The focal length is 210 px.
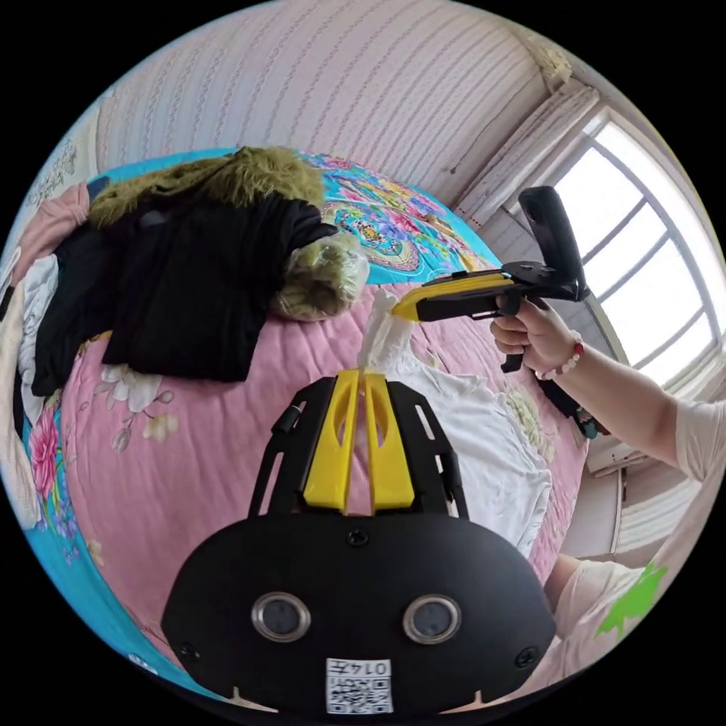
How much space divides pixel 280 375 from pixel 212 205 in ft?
0.908

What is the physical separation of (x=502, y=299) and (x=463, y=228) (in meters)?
1.407

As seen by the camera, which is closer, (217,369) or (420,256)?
(217,369)

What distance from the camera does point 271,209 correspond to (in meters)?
0.230

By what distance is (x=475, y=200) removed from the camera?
1.406 m

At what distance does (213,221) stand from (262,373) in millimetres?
221

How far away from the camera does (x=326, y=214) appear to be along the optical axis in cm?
44.2

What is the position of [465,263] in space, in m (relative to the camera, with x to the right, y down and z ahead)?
(0.413, -0.436, 0.753)

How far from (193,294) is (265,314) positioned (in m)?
0.096

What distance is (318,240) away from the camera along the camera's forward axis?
24.3 centimetres

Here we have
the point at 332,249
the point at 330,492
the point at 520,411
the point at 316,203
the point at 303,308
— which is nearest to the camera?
the point at 330,492

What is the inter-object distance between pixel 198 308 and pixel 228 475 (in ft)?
0.615

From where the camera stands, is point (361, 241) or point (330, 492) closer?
point (330, 492)

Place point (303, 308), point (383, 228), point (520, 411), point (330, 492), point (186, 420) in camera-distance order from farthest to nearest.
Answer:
point (383, 228) > point (520, 411) > point (303, 308) > point (186, 420) > point (330, 492)

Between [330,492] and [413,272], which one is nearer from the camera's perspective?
[330,492]

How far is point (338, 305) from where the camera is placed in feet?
0.945

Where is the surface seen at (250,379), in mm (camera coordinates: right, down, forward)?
(-133, 11, 227)

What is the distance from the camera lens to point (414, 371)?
34.1 cm

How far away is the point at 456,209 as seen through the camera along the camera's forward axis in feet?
5.199

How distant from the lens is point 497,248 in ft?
5.116

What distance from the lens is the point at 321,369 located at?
0.897 feet

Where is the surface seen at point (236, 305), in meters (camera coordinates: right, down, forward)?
(-0.153, -0.077, 0.219)

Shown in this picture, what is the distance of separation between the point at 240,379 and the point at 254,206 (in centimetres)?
23.8
